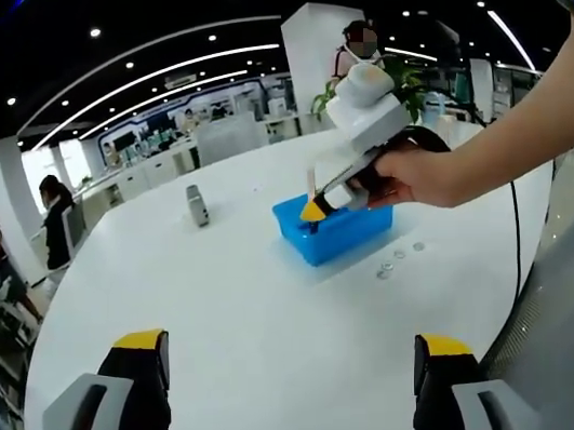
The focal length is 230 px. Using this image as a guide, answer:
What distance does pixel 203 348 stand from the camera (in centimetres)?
22.1

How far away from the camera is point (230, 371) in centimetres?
19.2

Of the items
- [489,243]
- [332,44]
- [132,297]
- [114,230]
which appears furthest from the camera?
[332,44]

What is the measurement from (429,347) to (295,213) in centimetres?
32.2

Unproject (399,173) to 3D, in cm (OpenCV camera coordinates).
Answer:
(10.4, -3.9, 19.2)

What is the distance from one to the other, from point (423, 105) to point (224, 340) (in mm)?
845

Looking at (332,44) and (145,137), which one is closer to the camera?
(332,44)

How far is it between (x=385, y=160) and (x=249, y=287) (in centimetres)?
23.4

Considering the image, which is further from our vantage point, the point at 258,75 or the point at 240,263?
the point at 258,75

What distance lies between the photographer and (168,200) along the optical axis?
0.730 metres

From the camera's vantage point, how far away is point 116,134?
405.0 centimetres

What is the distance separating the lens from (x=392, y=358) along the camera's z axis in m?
0.170

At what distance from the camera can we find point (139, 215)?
0.675 m

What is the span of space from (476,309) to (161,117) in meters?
5.703

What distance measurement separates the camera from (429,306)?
8.11 inches

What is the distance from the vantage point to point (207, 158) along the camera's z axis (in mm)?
1523

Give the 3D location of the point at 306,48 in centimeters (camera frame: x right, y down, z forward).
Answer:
(27.0, -253.0, 276.7)

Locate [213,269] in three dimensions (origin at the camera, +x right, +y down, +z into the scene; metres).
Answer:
(-0.120, 0.088, 0.350)

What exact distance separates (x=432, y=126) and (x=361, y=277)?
0.652 metres

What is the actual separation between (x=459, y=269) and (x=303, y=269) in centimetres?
22.1

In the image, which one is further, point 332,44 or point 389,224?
point 332,44

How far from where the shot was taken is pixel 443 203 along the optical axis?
0.177 meters

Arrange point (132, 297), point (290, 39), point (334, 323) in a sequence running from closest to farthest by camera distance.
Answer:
1. point (334, 323)
2. point (132, 297)
3. point (290, 39)
